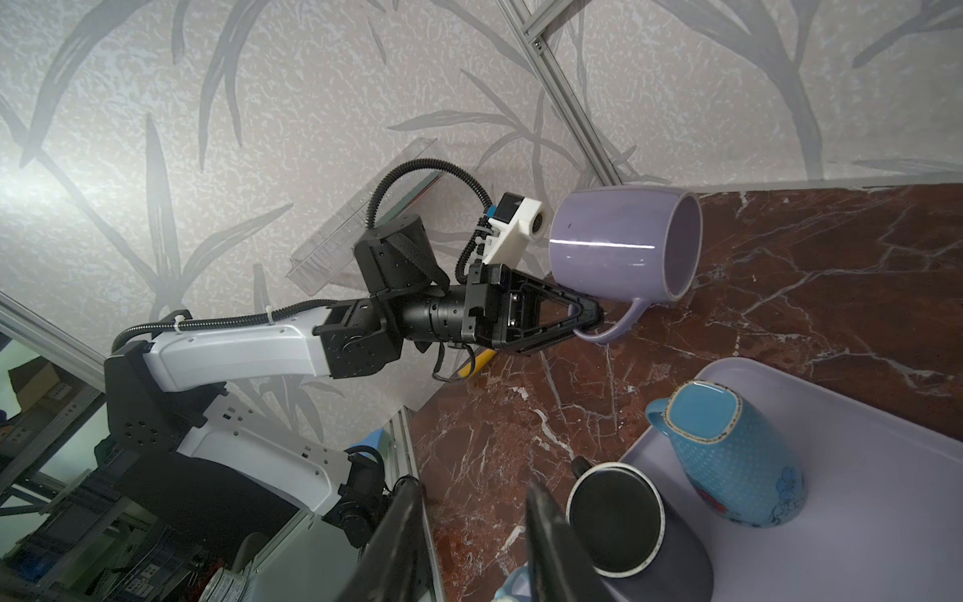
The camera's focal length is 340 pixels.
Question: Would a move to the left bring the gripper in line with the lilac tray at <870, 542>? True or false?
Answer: False

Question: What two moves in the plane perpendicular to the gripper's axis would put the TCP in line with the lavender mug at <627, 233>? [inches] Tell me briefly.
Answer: It's 4.5 in to the right and 0.9 in up.

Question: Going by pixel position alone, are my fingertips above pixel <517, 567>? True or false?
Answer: True.

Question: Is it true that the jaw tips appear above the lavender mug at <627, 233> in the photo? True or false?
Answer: False.

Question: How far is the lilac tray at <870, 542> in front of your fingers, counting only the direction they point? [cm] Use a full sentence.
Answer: Along where the gripper points, the separation between its tips and the lilac tray at <870, 542> is 7.7 cm.

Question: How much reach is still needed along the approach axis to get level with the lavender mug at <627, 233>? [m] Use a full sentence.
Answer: Moving straight along its axis, the tool tip reaches the level of the lavender mug at <627, 233> after 0.169 m.

